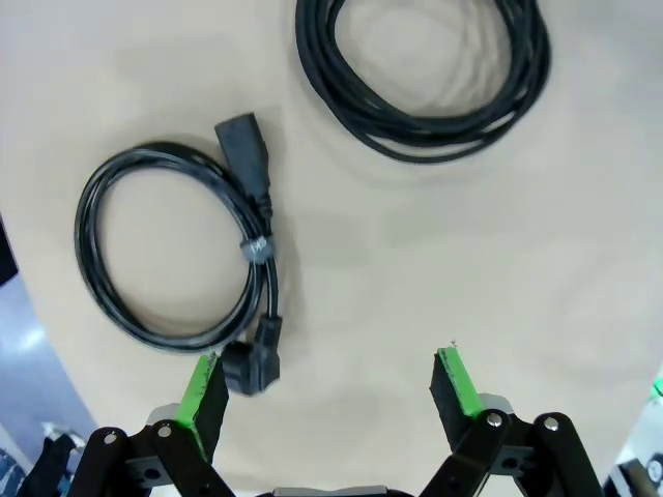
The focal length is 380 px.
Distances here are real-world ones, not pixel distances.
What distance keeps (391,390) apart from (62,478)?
271.5 cm

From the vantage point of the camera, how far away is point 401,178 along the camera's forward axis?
21.2 cm

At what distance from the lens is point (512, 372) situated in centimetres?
26.0

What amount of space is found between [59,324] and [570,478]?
377 mm

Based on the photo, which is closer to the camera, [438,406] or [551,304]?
[438,406]

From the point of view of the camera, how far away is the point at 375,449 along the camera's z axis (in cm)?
30.0

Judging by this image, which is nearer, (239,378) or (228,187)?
(228,187)

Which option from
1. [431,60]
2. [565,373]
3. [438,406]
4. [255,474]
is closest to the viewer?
[438,406]

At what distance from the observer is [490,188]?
21.0 centimetres

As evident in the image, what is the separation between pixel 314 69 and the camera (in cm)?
18.0

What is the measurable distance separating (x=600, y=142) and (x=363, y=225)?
16.7 centimetres

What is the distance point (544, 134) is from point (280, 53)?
0.534 feet

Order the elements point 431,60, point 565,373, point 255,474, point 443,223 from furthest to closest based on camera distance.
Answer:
point 255,474, point 565,373, point 443,223, point 431,60

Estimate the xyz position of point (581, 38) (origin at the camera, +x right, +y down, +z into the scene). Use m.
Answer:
(0.155, -0.133, 0.167)

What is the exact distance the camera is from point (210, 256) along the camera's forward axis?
240mm

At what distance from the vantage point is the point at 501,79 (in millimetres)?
185

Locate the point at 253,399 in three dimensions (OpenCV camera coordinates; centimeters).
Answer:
(-6.3, 11.8, 28.6)

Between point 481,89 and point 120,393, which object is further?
point 120,393

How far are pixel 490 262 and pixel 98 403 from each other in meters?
0.383

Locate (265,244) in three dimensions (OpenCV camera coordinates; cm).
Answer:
(-3.7, -0.5, 21.2)

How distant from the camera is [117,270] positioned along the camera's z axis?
0.251 meters

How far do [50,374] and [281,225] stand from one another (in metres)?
2.208

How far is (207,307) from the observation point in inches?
10.06
